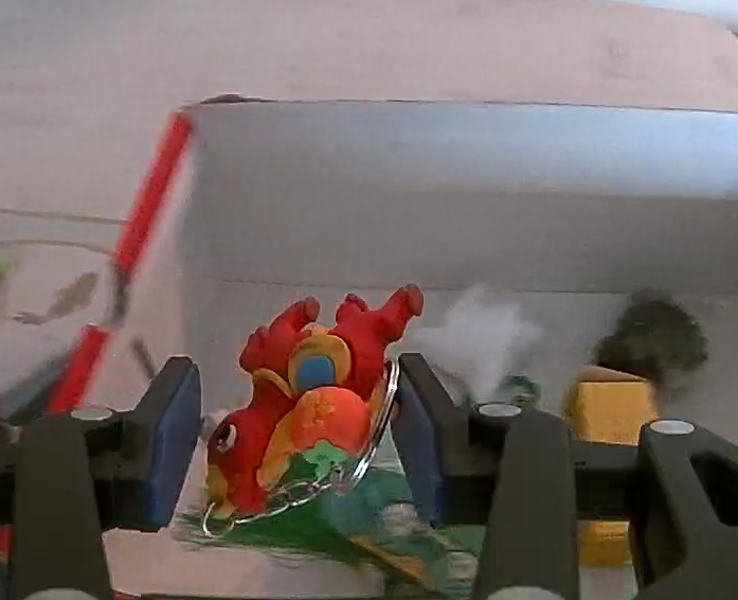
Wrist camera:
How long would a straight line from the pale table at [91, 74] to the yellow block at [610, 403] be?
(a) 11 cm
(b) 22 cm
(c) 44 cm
c
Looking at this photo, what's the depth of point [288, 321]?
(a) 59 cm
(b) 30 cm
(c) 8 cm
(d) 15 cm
d
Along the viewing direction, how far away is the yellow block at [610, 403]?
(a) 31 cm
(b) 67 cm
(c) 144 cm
a
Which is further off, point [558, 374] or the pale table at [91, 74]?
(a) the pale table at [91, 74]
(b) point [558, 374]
a
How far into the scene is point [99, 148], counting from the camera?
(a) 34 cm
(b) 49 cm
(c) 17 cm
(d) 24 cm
b
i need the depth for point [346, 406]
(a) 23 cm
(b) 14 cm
b
